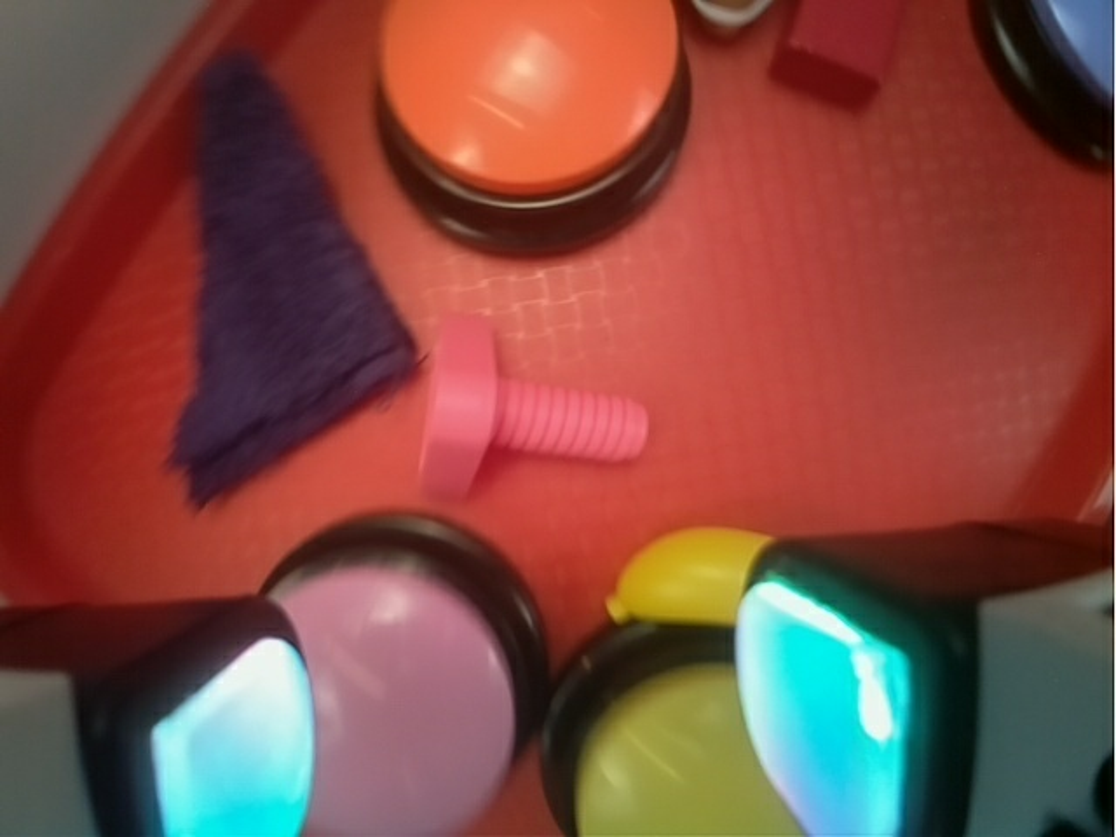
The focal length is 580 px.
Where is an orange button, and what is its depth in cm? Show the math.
Position in the image: (525, 96)
Opposite edges: (387, 97), (665, 97)
Size in pixels = 665 - 387 = 278 px
Real size ≈ 6.4 cm
Depth = focal length * real size / size in pixels = 580 * 6.4 / 278 = 13.4 cm
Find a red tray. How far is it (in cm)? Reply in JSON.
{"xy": [855, 314], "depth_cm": 16.2}
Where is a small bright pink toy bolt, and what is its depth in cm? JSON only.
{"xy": [478, 408], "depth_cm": 13.0}
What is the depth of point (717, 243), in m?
0.162
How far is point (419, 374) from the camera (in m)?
0.164
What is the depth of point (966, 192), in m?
0.160
